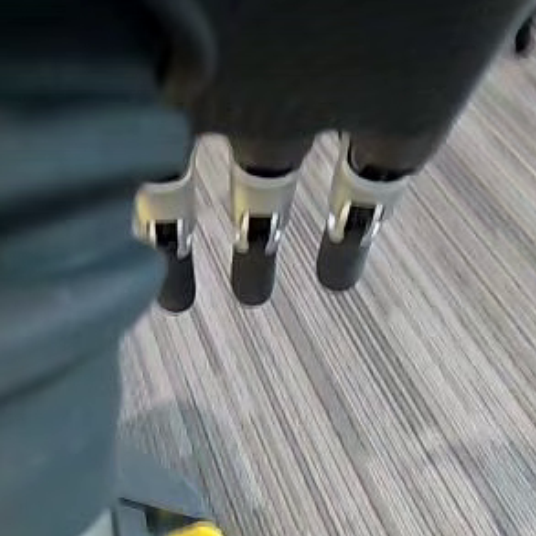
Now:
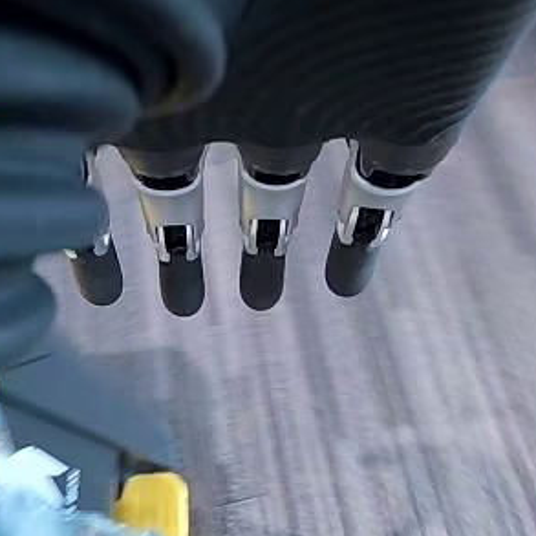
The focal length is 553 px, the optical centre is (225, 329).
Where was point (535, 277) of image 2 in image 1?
[515, 250]
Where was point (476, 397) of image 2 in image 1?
[491, 383]
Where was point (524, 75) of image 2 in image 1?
hidden
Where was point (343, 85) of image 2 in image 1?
on the gripper
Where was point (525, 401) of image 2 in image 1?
out of view
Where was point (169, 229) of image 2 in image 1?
on the gripper
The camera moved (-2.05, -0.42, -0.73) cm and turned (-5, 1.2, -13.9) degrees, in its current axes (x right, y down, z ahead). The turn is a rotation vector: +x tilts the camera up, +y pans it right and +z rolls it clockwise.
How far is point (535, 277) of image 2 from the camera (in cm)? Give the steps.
Match in image 1: (515, 250)
Lens distortion: small
Corrected for the turn = (515, 250) rotated by (5, -1.2, 13.9) degrees = (520, 273)
Disparity in x = 520 - 535 = -15 px
Pixels from centre = 520 - 225 = 295 px
Depth = (focal length × move right - pixels from centre × move ahead) / disparity = (553 × (-2.05) - 295 × (-0.73)) / (-15) = (-1133.65 - (-215.35)) / (-15) = -918.3 / (-15) = 61.2 cm
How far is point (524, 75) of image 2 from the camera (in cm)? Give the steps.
Match in image 1: hidden, so can't triangulate
Depth by eye ≈ 71.0 cm
